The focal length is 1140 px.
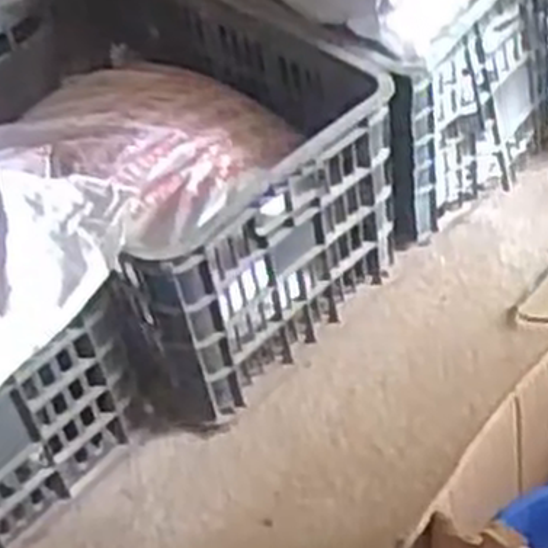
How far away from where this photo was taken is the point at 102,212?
3.369 feet

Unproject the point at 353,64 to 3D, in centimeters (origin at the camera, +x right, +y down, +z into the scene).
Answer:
(8.8, -22.8, 126.2)

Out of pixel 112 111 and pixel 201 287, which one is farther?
pixel 112 111

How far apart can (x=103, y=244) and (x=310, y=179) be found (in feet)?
0.840

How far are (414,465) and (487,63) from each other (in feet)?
1.578

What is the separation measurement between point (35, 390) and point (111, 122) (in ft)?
1.203

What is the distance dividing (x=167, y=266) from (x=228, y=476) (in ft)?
0.856

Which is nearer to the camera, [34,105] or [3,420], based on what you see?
[3,420]

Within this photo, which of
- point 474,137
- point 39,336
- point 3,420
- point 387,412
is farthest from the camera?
point 474,137

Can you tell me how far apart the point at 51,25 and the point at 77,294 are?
0.614 meters

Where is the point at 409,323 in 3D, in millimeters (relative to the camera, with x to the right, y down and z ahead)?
(162, 59, 1358)

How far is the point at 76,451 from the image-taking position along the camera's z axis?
3.994 ft

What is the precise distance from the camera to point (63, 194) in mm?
1047

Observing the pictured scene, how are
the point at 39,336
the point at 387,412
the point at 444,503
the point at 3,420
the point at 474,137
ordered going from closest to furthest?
the point at 444,503
the point at 39,336
the point at 3,420
the point at 387,412
the point at 474,137

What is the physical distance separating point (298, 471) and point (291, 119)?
1.383ft

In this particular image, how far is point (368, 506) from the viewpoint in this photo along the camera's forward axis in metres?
1.168

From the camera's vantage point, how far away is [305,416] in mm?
1273

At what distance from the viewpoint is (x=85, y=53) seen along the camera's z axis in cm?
150.4

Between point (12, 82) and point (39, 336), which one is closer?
point (39, 336)

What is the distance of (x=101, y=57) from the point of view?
4.938 feet

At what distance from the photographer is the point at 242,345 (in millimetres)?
1247

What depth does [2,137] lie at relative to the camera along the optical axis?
1383 millimetres

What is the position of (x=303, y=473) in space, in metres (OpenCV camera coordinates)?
(0.031, 0.214, 1.220)
